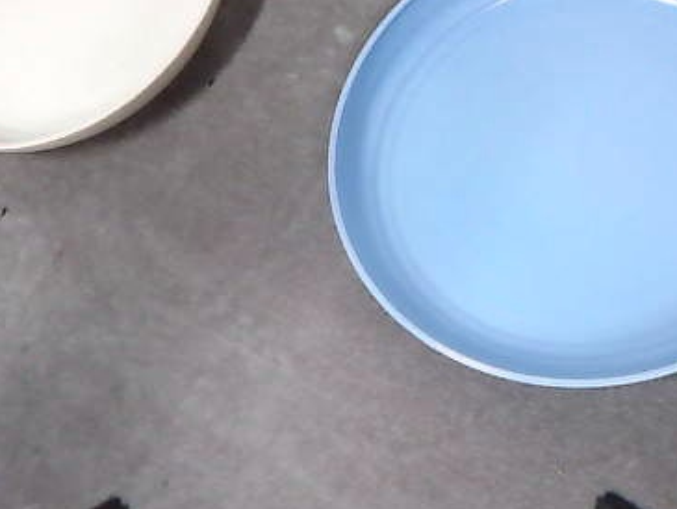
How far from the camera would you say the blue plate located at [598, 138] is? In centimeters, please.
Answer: 34 centimeters
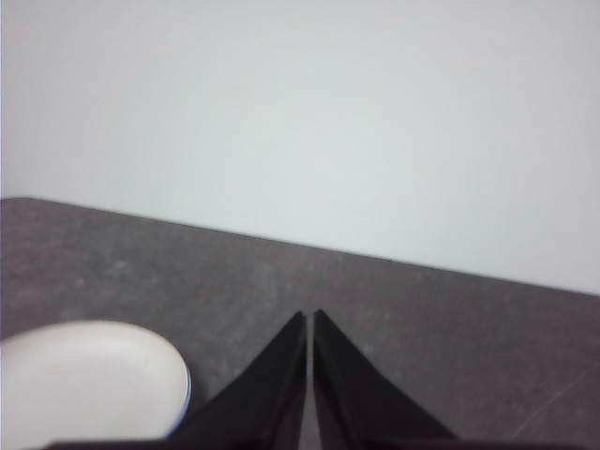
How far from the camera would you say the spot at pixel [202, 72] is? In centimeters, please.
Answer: 73 centimeters
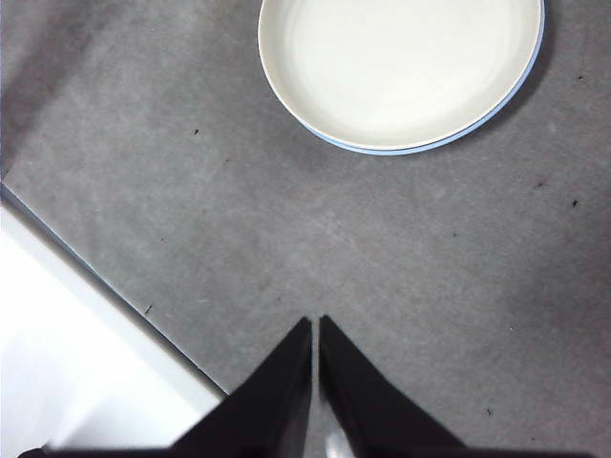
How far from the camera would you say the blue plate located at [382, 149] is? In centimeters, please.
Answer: 31 centimeters
